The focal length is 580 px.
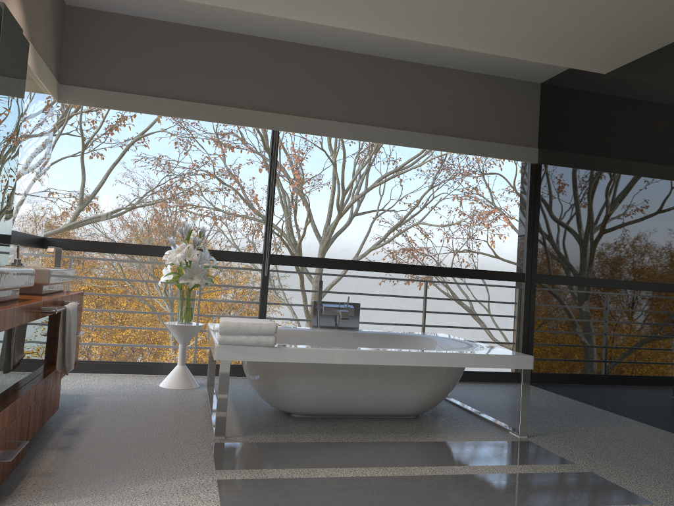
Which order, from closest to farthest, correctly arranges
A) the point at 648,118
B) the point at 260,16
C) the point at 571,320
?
1. the point at 648,118
2. the point at 260,16
3. the point at 571,320

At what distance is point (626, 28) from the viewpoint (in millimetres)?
4095

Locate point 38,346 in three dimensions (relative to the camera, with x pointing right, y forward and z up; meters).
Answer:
(-1.51, 2.96, -0.51)

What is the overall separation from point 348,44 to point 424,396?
3.18m

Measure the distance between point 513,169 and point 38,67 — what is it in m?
6.15

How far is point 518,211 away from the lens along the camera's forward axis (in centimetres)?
800

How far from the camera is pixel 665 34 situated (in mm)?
4146

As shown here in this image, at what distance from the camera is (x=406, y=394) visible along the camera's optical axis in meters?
3.73

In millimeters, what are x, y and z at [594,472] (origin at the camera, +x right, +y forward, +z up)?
(1322, 3003, -1156)

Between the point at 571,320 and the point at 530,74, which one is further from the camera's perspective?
the point at 530,74

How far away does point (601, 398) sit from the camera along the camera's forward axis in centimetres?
469

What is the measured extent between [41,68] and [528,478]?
4.10 meters

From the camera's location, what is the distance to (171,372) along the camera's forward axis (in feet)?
14.7

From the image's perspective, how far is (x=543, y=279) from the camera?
5.59m

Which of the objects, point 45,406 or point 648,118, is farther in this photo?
point 648,118

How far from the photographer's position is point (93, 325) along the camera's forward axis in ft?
27.5

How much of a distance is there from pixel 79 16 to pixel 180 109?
1.09 metres

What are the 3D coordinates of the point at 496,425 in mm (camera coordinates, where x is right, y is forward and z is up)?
(1065, 3893, -1187)

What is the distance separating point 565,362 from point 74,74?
191 inches

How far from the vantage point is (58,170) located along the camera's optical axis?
6883mm

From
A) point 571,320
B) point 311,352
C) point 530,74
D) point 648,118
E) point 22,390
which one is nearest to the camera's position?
point 22,390

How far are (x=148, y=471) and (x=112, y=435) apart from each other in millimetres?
621

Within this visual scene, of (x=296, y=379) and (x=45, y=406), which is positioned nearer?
(x=45, y=406)
